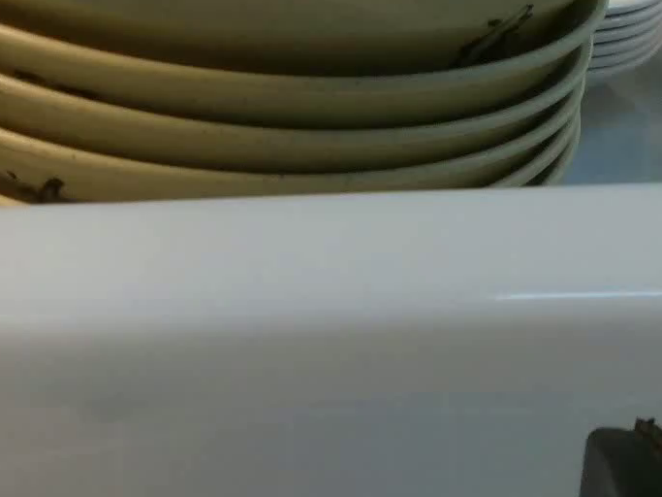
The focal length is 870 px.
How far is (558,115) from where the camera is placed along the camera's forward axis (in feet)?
0.724

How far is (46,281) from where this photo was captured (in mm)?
120

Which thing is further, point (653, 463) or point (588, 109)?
point (588, 109)

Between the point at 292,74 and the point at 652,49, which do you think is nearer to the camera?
the point at 292,74

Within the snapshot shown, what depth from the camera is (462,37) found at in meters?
0.185

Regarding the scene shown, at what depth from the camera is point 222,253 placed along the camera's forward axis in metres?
0.124

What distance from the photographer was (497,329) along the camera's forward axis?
117 mm

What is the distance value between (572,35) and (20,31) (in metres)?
0.122

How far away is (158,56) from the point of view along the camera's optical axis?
0.180 meters

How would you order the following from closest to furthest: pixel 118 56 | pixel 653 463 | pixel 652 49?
pixel 653 463, pixel 118 56, pixel 652 49

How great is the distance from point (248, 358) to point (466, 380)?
3.2 centimetres

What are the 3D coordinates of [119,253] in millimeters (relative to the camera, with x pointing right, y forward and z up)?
(-30, 125, -1)

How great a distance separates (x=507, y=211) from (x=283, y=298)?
1.47 inches

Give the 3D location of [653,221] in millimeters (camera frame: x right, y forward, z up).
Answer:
(47, 129, 4)

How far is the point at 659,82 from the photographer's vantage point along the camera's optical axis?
1.564ft

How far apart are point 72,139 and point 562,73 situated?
0.118 meters

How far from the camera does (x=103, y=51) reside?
0.592ft

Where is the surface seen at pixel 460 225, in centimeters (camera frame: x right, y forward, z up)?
(1.9, 12.9, 0.3)

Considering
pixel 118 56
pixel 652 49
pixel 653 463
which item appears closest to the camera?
pixel 653 463

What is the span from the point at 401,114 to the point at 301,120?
22mm

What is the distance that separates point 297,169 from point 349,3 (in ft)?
0.121

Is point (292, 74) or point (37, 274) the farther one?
point (292, 74)

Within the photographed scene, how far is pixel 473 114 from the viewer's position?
199 millimetres
